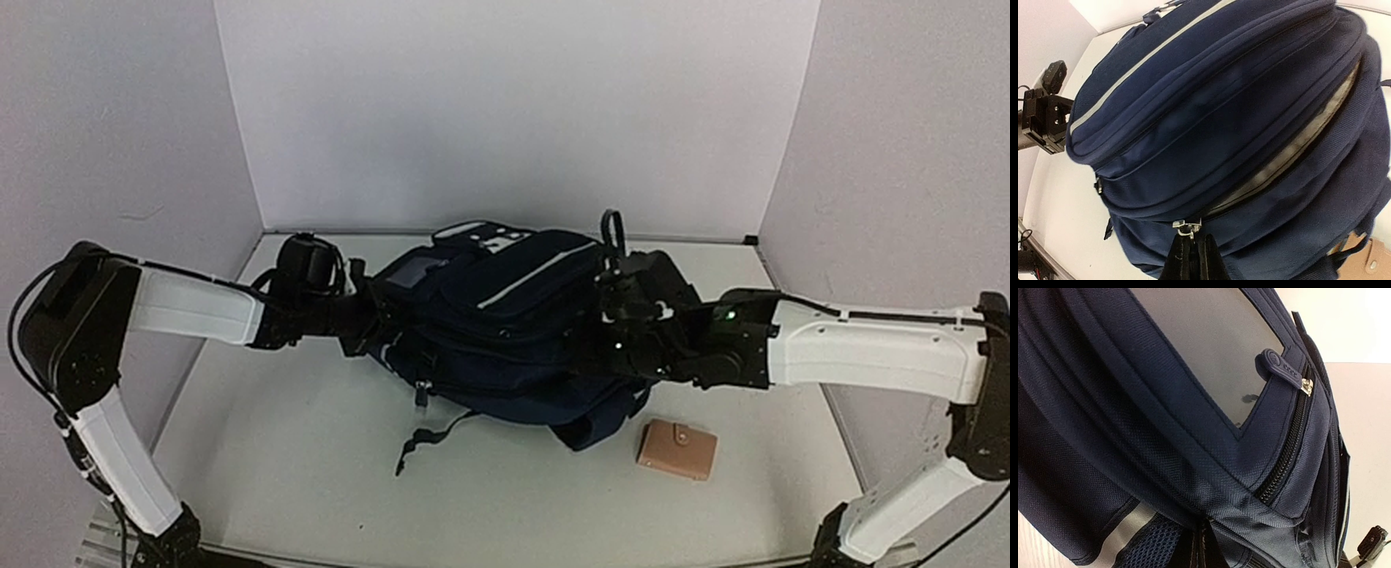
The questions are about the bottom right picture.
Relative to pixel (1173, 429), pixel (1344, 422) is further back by 54.0 cm.
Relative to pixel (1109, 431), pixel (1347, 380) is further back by 55.5 cm.
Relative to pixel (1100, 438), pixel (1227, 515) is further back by 2.1 cm.
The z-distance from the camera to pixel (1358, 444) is 57.5 cm.
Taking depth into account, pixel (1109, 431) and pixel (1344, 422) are 80.3 cm apart.
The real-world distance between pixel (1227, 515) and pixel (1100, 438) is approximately 6.6 cm.
